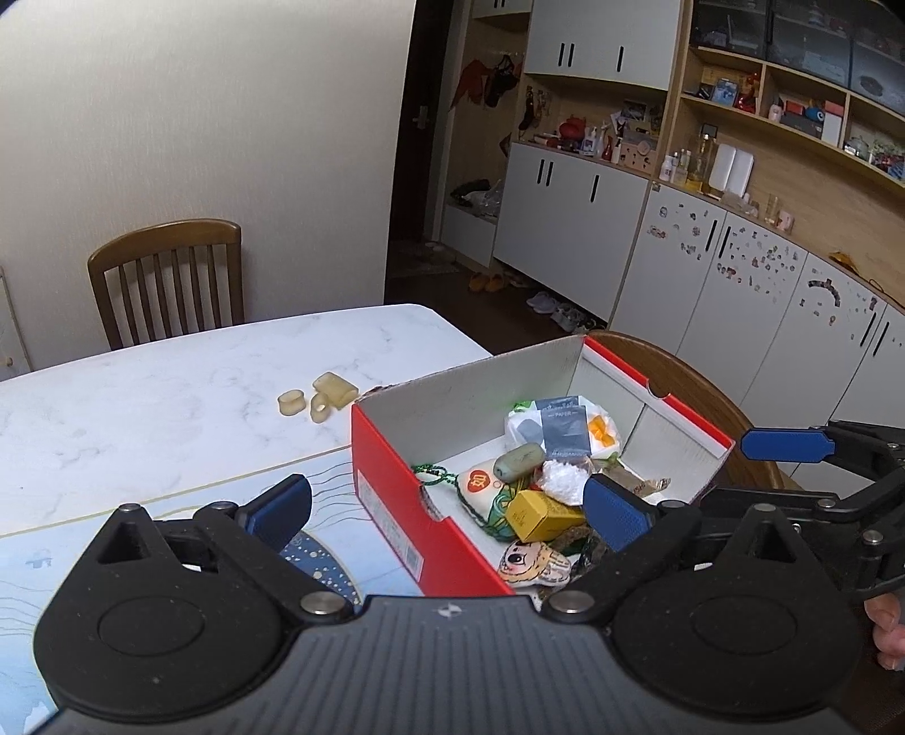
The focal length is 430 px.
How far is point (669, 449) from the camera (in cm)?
39.7
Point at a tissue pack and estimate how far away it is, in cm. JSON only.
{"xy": [566, 429], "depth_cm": 40.8}
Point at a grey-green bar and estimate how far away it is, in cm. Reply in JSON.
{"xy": [519, 459], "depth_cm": 36.1}
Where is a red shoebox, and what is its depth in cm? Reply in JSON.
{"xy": [385, 481], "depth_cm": 29.9}
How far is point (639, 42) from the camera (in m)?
1.419
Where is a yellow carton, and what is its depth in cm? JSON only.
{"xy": [537, 512], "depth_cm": 30.7}
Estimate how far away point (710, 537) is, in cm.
7.9
